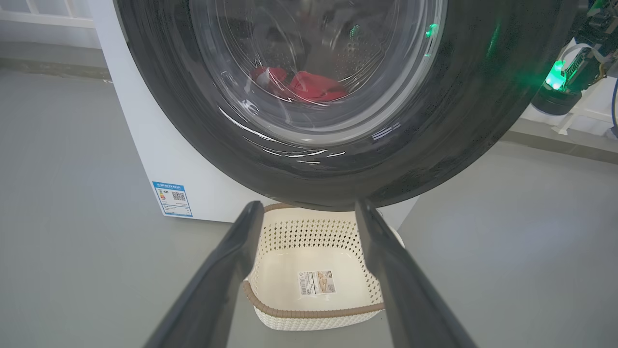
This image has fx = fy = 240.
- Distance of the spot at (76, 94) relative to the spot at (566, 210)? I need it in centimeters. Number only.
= 198.1
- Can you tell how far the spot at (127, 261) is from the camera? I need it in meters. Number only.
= 0.464
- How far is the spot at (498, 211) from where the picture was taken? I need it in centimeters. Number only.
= 83.6
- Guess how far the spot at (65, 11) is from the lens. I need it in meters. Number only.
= 0.899
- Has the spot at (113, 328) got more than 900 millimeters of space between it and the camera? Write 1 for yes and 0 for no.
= 0
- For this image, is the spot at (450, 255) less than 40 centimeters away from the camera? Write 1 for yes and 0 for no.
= 0
